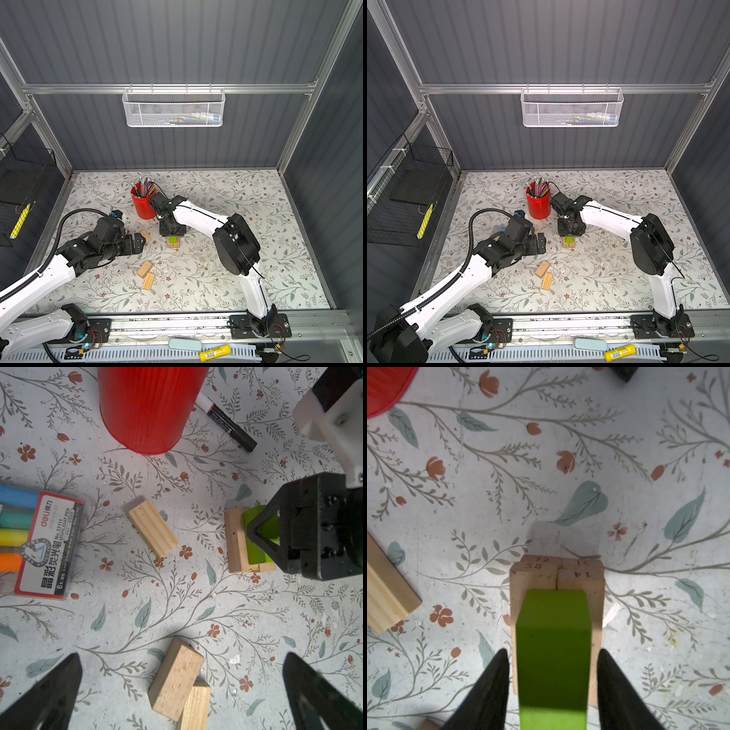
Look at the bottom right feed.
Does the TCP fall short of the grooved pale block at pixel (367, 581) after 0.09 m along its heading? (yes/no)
No

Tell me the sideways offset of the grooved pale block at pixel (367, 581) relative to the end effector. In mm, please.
114 to the left

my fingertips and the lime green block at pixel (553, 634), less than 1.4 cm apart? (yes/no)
No

